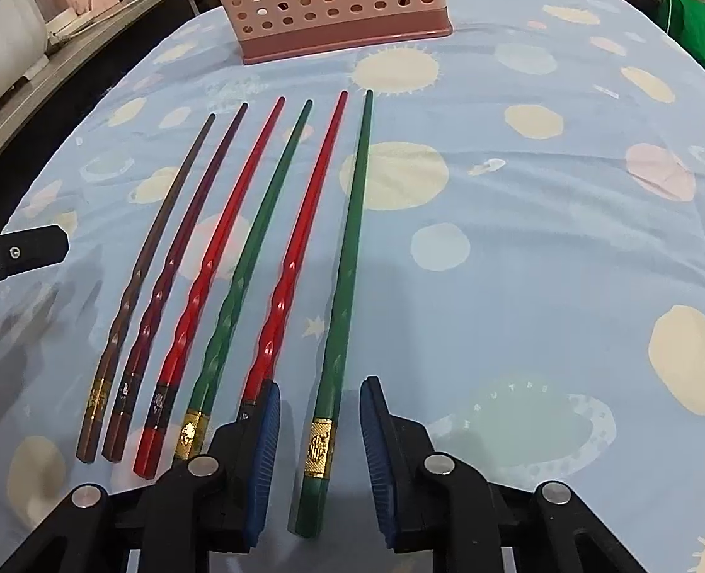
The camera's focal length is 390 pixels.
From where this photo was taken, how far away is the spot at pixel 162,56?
0.392 m
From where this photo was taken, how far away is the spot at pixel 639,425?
0.104 m
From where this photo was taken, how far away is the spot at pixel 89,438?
0.136 m
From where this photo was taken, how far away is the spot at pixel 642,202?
0.150 m
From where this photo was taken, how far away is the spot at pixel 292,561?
0.102 m
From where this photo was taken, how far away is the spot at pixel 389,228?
0.169 m
